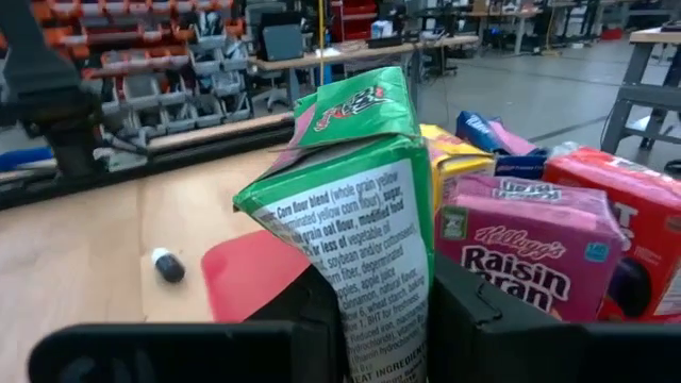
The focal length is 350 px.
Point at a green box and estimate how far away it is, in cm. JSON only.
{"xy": [356, 197], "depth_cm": 6.7}
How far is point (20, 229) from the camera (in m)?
0.40
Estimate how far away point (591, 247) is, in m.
0.14
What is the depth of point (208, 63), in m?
1.88
